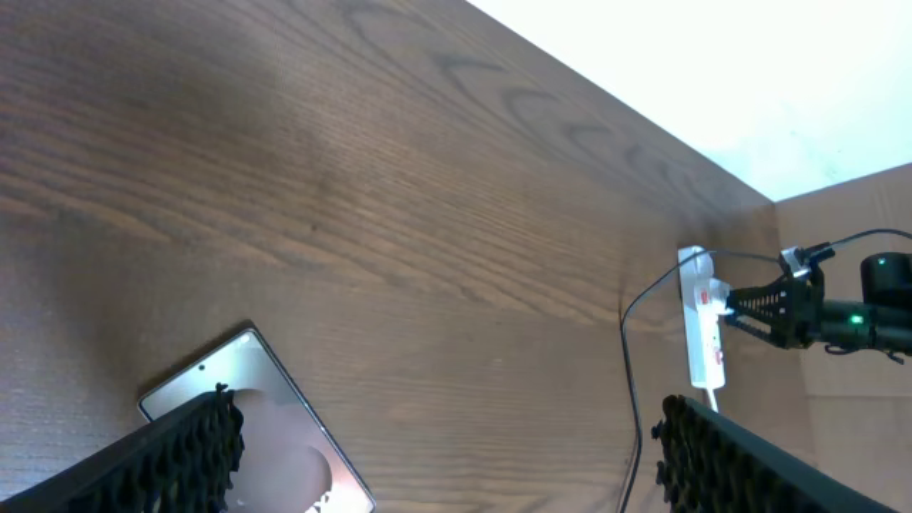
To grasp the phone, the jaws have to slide left.
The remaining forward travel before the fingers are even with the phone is 15 cm.
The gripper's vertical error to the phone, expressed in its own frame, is 20 cm down.
